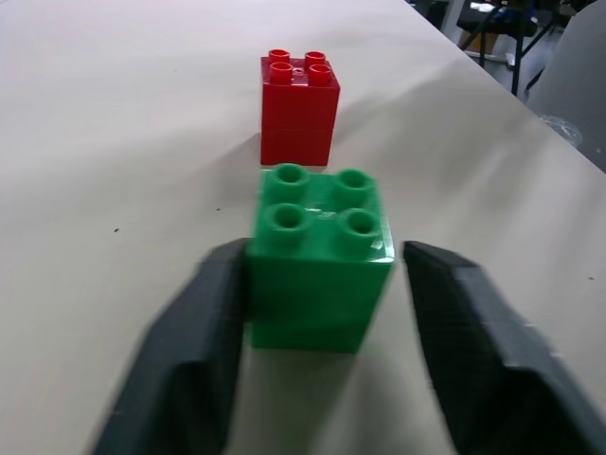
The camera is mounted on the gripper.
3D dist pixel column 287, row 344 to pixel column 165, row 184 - 8.9 centimetres
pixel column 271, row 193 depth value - 9.5 centimetres
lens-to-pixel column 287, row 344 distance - 10.0 centimetres
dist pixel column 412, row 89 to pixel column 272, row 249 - 20.4 centimetres
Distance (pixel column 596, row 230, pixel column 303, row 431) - 14.2 centimetres
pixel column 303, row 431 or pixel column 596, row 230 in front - pixel column 303, row 431
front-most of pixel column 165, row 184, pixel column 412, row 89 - pixel column 165, row 184
